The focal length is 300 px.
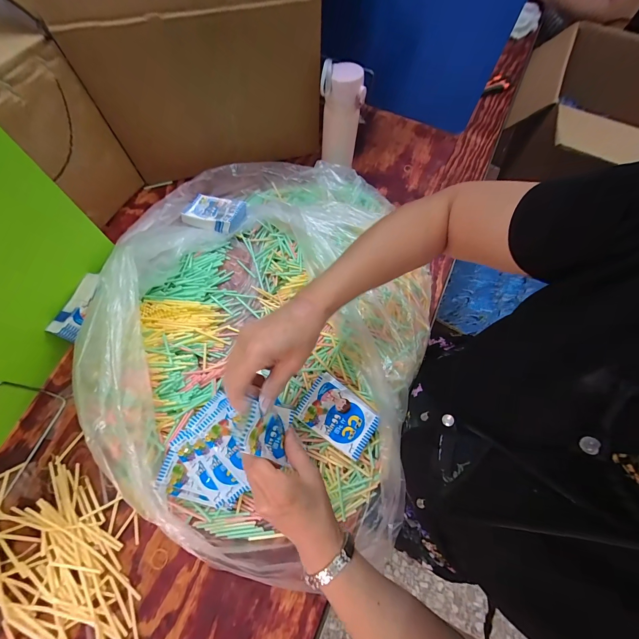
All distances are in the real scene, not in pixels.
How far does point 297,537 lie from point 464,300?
0.741 metres

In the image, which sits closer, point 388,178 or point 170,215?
point 170,215

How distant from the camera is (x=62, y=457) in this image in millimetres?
436

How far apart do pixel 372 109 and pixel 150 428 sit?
835 millimetres

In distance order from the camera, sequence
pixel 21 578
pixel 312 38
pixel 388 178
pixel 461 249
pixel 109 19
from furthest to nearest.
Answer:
pixel 388 178 → pixel 312 38 → pixel 109 19 → pixel 21 578 → pixel 461 249

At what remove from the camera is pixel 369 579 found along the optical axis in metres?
0.294

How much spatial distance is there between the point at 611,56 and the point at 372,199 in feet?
3.008

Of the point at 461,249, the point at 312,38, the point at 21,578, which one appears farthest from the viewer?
the point at 312,38

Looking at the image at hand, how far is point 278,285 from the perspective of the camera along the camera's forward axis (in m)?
0.547

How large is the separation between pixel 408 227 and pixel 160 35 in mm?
479

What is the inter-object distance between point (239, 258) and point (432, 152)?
511 millimetres

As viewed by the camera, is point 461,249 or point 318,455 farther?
point 318,455

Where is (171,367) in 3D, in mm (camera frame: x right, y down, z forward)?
(-225, 73, 456)

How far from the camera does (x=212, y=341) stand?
19.82 inches

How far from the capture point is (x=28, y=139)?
440mm

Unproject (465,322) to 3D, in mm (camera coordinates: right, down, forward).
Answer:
(388, 8, 801)

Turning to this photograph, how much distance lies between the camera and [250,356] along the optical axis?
278 mm

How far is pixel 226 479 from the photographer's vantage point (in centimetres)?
39.3

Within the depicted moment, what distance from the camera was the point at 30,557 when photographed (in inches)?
15.17

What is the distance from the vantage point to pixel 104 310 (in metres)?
0.393

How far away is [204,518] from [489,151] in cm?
91.6

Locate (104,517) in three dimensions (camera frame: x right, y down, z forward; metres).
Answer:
(-0.291, 0.267, 0.407)

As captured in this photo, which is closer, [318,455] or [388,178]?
[318,455]
